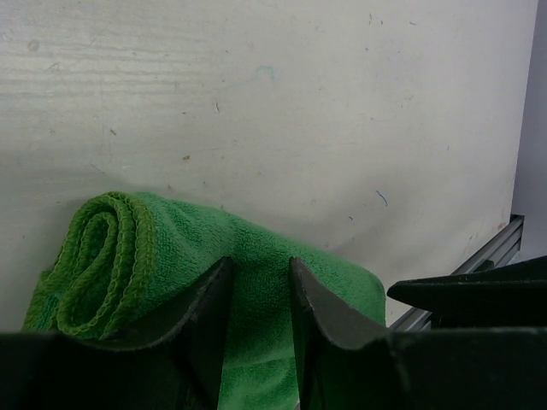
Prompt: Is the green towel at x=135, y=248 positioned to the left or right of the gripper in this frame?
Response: I'd say left.

